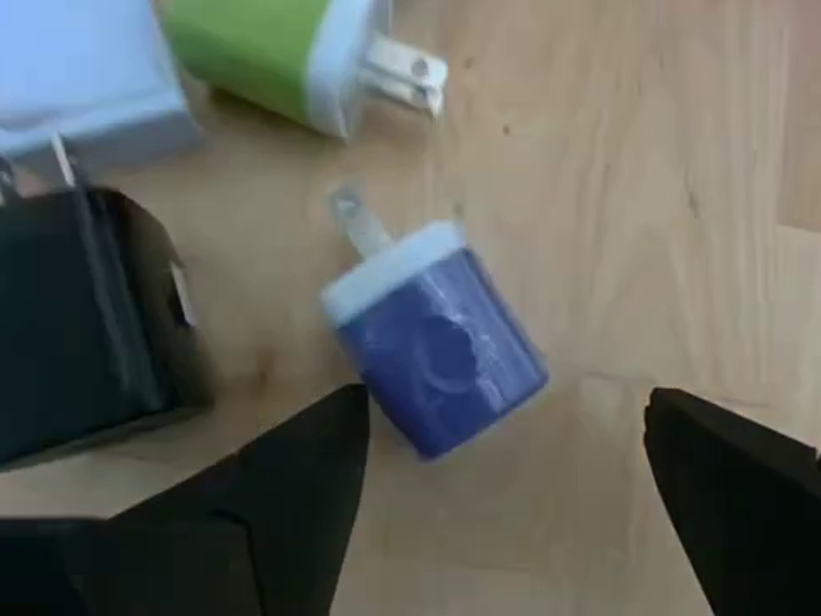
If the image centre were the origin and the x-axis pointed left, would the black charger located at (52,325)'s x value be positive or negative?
positive

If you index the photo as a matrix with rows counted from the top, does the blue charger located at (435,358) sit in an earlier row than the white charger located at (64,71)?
no

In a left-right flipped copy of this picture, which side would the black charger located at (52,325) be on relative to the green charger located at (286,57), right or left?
right

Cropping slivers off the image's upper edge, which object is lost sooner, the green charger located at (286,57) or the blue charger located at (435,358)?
the green charger

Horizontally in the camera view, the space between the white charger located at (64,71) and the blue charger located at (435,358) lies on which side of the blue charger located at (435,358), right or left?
left

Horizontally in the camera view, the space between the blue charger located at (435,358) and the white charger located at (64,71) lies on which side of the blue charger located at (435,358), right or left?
left

